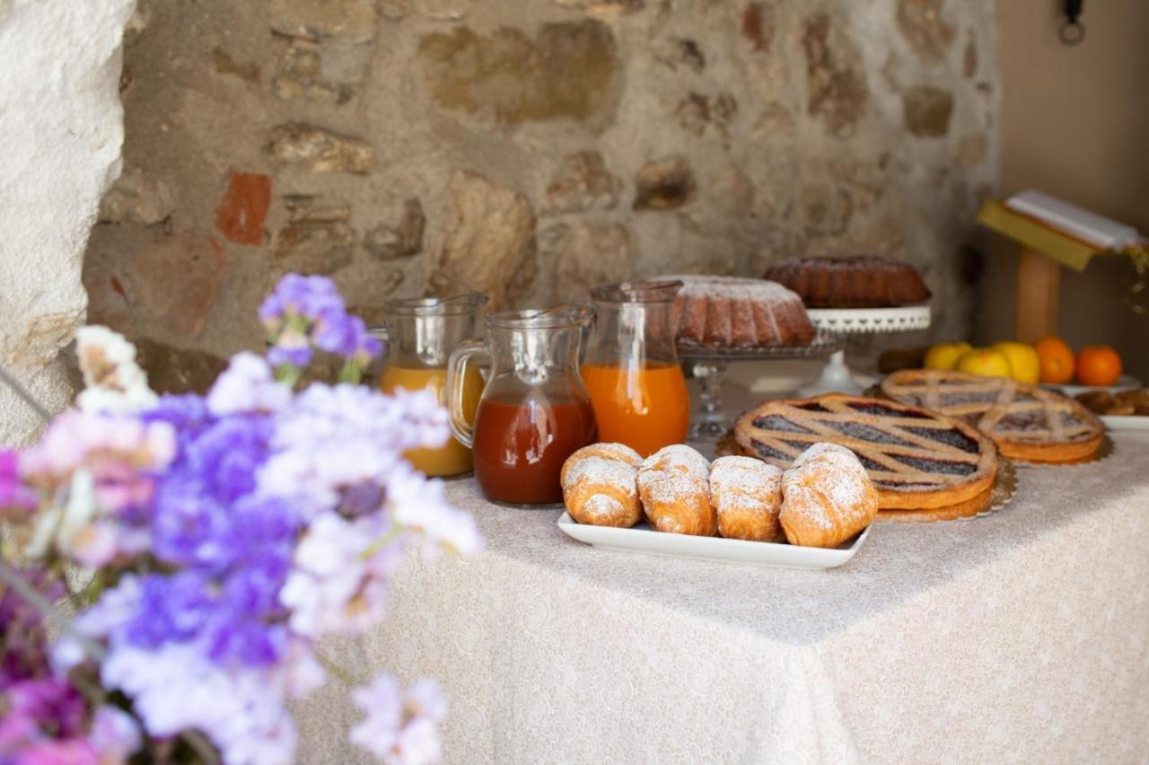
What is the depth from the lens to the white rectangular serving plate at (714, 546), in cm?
81.3
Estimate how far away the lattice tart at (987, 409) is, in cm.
122.4
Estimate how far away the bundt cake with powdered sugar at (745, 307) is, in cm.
131.8
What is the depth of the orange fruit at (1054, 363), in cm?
158.5
